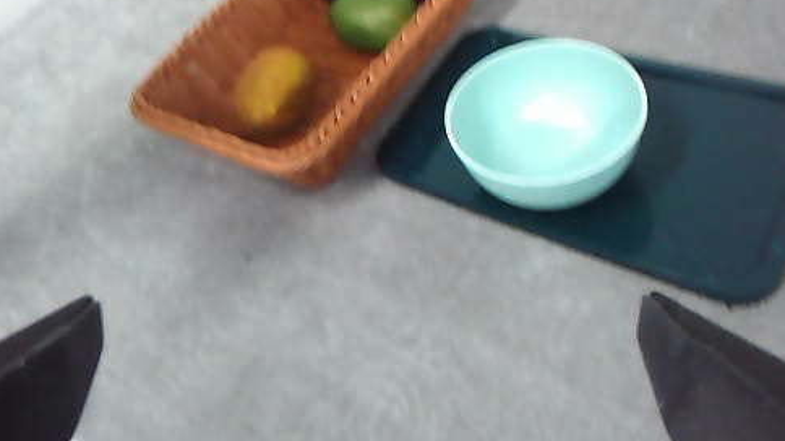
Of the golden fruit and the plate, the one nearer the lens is the plate.
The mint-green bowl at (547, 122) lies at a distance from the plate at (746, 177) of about 5 inches.
